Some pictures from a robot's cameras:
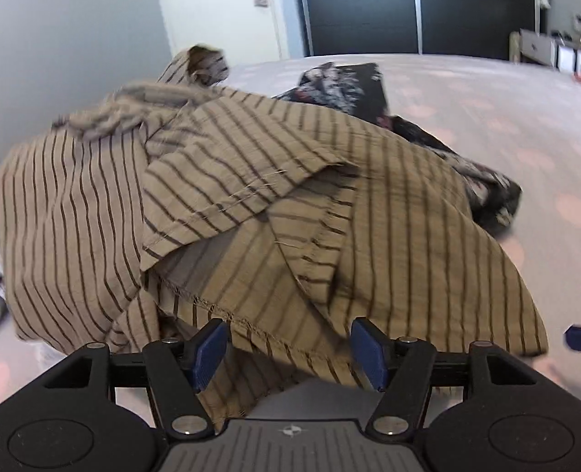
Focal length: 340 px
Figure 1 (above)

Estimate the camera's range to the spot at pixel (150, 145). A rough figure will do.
Approximately 21 centimeters.
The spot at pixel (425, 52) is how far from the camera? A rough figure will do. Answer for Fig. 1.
Approximately 194 centimeters.
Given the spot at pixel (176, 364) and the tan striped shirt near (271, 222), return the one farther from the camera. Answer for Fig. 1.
The tan striped shirt near (271, 222).
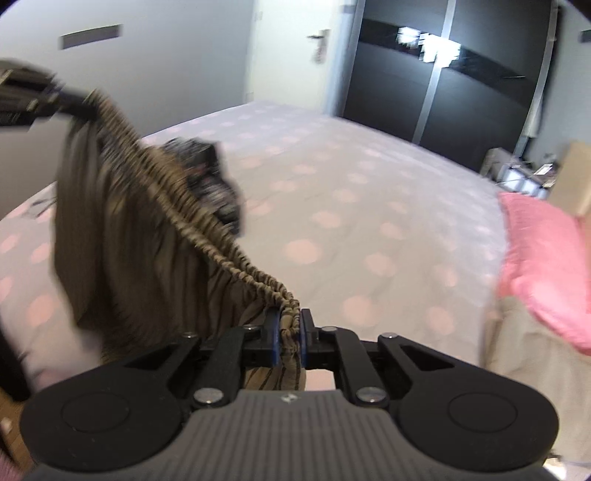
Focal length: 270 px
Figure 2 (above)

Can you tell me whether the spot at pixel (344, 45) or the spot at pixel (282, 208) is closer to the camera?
The spot at pixel (282, 208).
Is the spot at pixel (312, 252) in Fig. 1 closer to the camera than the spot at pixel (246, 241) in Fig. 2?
Yes.
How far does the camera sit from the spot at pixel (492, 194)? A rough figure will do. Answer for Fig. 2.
Approximately 106 centimeters.
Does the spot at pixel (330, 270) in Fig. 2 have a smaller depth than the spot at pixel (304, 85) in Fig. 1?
No.
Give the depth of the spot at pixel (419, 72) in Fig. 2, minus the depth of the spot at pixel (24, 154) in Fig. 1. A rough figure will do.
157 centimeters.
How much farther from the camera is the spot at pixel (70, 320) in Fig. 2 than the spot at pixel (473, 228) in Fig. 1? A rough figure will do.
16 centimeters.
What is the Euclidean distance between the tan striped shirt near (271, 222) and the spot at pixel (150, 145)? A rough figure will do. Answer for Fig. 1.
Approximately 11 centimeters.
